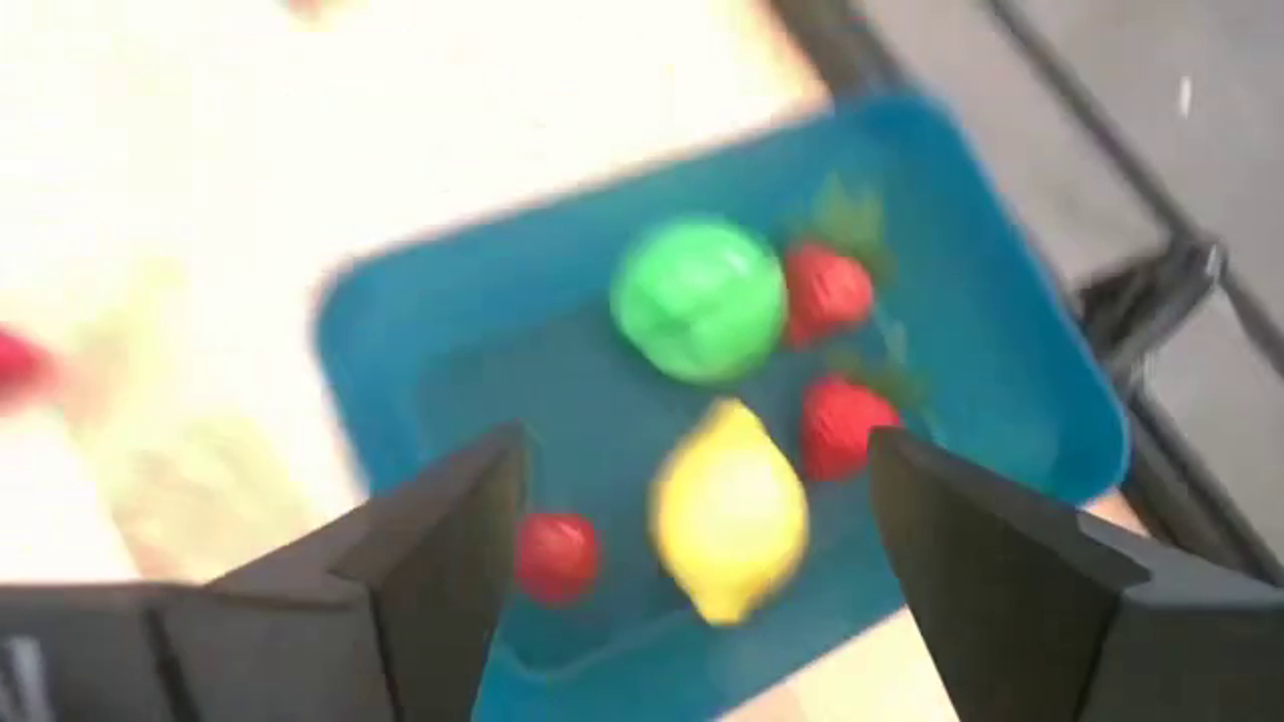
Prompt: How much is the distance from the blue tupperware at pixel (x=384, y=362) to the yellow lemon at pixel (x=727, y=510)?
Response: 10.8 centimetres

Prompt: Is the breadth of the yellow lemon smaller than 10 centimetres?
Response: Yes

